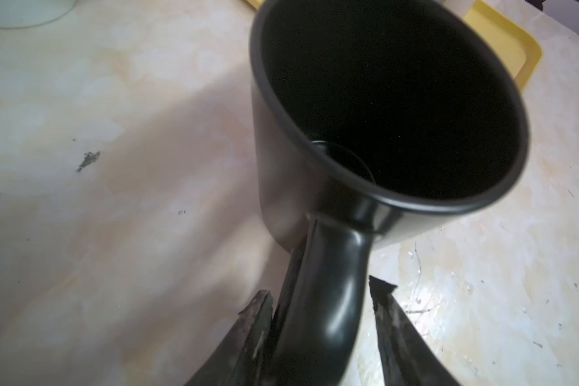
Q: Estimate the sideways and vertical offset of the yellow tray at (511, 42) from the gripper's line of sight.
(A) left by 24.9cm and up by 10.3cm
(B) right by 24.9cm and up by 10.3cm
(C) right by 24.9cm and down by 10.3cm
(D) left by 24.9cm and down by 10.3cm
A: B
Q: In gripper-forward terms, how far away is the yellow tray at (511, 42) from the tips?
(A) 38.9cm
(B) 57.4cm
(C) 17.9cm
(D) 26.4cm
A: D
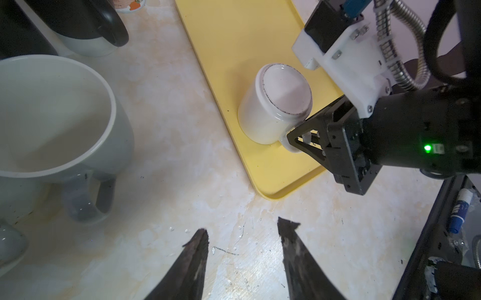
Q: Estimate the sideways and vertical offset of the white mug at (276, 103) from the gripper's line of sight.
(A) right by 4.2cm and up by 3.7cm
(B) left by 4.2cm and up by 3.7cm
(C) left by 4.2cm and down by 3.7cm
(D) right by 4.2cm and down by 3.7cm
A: A
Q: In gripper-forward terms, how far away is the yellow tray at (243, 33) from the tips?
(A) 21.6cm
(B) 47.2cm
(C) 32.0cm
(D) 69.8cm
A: C
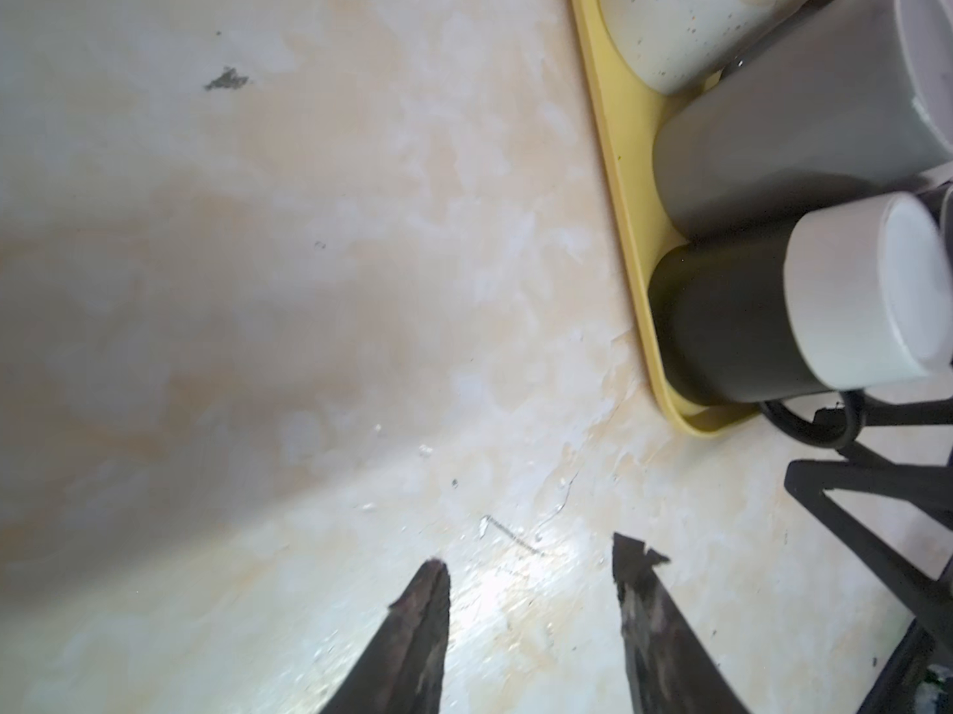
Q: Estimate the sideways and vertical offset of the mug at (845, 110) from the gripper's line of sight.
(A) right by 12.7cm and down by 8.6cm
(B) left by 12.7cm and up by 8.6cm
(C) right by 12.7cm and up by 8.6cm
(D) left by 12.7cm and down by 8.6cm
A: C
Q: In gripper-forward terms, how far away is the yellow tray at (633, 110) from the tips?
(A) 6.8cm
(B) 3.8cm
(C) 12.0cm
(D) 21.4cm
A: D
